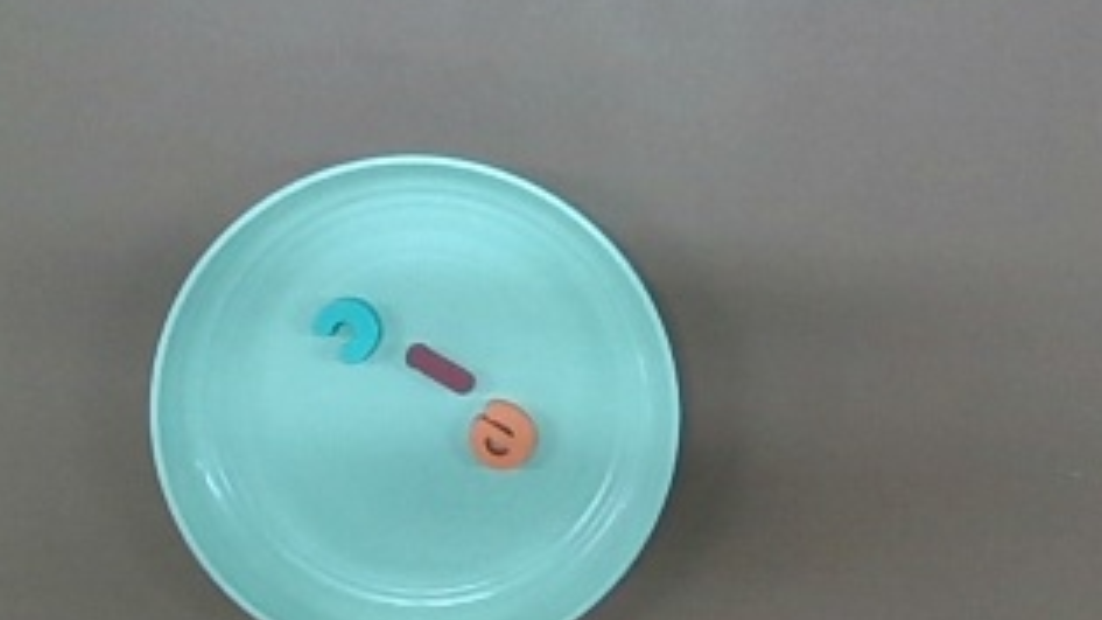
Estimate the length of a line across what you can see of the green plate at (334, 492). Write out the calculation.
Actual span ≈ 19.7 cm
Opposite edges: (152, 413), (676, 413)
Span in the image = 676 - 152 = 524 px
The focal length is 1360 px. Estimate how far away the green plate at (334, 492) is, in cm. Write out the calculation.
Distance = focal length × actual span / span in the image = 1360 × 19.7 / 524 = 51.1 cm
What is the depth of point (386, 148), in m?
0.523
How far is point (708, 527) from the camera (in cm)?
54.2
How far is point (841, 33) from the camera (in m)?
0.524
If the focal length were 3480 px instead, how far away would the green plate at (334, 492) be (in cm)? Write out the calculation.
Distance = focal length × actual span / span in the image = 3480 × 19.7 / 524 = 130.8 cm
